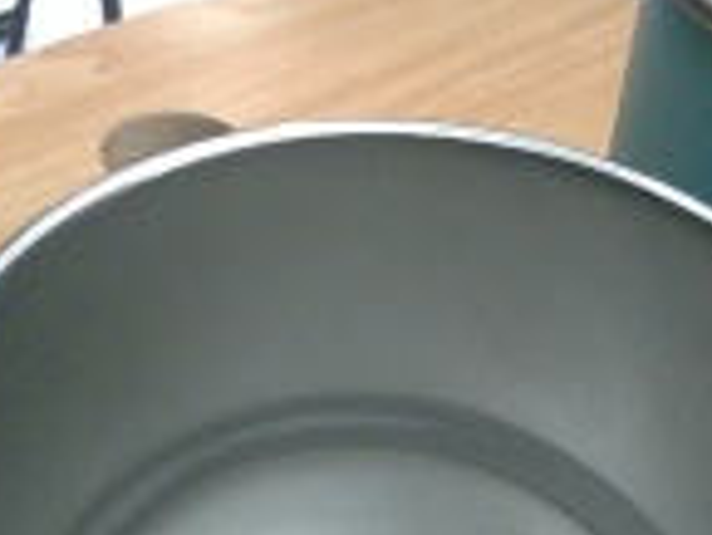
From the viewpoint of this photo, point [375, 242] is 4 inches away.
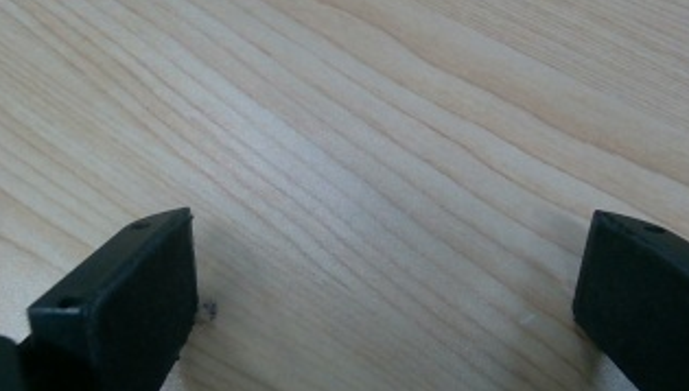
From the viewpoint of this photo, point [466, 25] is 6 inches away.
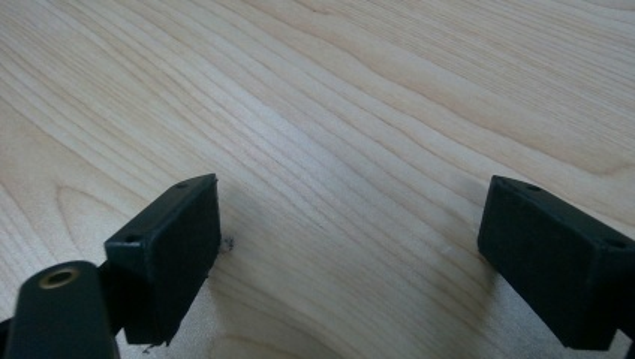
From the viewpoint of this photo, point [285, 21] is 6 inches away.
